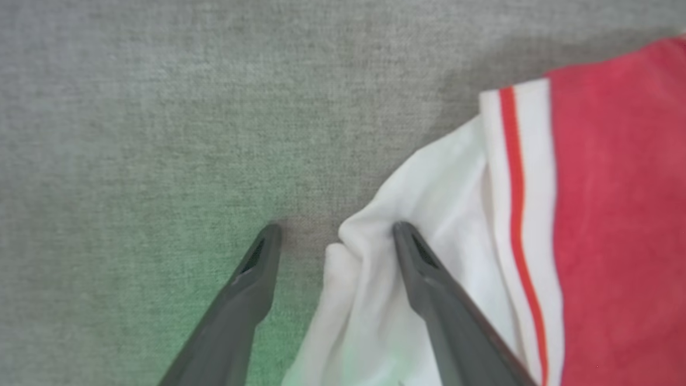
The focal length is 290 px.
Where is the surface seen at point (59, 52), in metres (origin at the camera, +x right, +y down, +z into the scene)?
(-0.102, -0.051, 0.096)

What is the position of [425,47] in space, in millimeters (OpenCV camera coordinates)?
(30, -54, 105)

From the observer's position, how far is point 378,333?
0.322ft

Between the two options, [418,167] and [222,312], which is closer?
[222,312]

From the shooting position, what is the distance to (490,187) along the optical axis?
103 millimetres

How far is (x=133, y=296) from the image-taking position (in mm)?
107

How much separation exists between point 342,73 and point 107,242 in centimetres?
10.7

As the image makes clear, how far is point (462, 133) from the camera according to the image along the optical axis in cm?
10.6

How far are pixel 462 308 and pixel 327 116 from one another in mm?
74

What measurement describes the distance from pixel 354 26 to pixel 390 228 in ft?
0.244

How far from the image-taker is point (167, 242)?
0.105m

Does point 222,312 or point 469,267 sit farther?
point 469,267

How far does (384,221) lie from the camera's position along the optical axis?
105 mm

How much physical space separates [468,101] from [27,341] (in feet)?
0.652

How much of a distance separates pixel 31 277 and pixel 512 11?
0.212 meters

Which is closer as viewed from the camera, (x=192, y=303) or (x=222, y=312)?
(x=222, y=312)

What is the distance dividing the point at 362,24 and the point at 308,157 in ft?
0.171

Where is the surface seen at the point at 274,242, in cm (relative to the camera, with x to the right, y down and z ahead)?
(-2.2, 1.6, 9.4)

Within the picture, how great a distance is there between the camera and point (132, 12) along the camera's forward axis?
0.316 feet

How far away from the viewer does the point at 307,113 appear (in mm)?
103

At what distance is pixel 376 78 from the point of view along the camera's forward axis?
0.342 ft
